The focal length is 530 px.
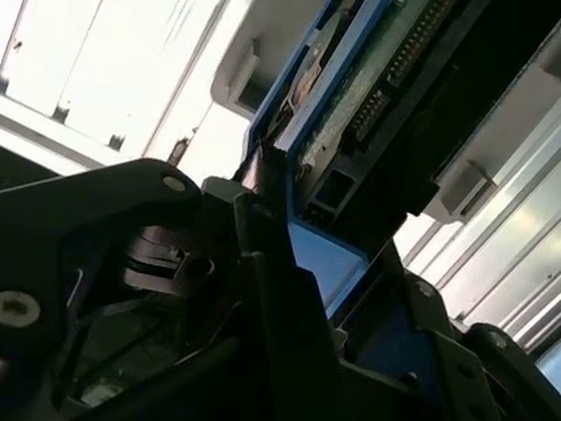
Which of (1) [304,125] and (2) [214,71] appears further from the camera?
(2) [214,71]

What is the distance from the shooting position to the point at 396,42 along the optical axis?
0.12m

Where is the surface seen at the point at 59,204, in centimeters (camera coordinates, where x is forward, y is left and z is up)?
(9.1, 3.8, 0.1)

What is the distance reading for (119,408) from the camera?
6.8 cm

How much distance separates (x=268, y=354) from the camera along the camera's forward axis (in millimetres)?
77

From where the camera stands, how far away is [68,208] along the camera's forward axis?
9.2 cm

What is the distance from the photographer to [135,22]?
1.091ft

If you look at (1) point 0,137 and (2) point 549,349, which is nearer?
(1) point 0,137

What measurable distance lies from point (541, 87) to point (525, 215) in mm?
104

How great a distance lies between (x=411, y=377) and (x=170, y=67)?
292mm

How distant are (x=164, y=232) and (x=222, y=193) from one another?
0.02 m

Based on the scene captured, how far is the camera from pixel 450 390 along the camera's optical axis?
8.9 centimetres

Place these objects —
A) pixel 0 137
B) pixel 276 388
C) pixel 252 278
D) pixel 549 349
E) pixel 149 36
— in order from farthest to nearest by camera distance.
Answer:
pixel 549 349, pixel 0 137, pixel 149 36, pixel 252 278, pixel 276 388

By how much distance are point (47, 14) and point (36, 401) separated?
0.32 m

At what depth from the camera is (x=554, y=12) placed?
11.2 cm

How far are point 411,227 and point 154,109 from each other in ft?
0.69

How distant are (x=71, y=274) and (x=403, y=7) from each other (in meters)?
0.10

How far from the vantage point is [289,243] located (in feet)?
0.37

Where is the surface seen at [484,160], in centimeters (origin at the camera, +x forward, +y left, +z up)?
(38.1, -14.6, 3.6)

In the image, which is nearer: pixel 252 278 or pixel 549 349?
pixel 252 278

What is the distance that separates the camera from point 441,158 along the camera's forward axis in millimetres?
126

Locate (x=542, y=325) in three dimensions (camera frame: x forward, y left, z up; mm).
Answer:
(469, -235, -103)

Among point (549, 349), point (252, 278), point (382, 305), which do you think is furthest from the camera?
point (549, 349)
